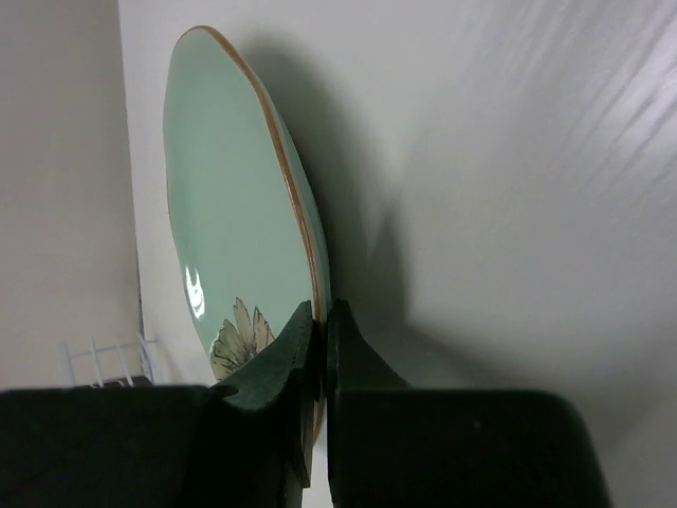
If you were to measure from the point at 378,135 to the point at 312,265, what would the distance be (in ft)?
0.142

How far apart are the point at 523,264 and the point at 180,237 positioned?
223mm

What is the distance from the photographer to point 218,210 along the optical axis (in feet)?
0.719

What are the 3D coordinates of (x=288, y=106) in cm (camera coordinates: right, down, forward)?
(-2.1, -6.0, 16.5)

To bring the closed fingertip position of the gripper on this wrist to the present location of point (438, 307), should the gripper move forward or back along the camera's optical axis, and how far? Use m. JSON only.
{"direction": "back", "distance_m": 0.031}

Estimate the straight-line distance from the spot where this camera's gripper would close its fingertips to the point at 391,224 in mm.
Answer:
42

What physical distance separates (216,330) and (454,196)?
7.35 inches

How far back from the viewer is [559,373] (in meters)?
0.091

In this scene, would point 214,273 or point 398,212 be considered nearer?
point 398,212

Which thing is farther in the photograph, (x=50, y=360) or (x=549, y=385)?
(x=50, y=360)

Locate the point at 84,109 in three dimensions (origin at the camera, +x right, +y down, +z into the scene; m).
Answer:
(-0.288, -0.165, 0.464)

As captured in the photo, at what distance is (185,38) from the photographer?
0.178m

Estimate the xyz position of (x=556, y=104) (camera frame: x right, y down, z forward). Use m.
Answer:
(0.042, -0.030, 0.081)

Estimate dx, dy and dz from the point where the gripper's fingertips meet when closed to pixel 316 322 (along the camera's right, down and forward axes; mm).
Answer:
(-2, 0, -25)

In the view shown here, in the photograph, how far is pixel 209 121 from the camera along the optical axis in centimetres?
19.4

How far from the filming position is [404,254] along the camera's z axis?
0.125m

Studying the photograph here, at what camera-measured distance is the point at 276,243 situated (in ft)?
0.567

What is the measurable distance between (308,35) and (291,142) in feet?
0.131

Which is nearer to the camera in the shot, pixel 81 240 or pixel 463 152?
pixel 463 152

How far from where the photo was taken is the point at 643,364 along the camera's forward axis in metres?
0.077

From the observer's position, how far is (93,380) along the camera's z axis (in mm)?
806

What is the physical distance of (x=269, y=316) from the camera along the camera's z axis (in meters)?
0.192

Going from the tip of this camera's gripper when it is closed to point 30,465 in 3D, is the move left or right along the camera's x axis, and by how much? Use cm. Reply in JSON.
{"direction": "left", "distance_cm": 1.8}

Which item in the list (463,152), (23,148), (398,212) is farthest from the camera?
(23,148)

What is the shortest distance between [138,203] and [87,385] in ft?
1.549

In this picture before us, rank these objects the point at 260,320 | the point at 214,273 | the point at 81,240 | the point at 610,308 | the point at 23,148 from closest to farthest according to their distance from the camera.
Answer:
the point at 610,308, the point at 260,320, the point at 214,273, the point at 23,148, the point at 81,240

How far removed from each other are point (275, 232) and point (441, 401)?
0.144 metres
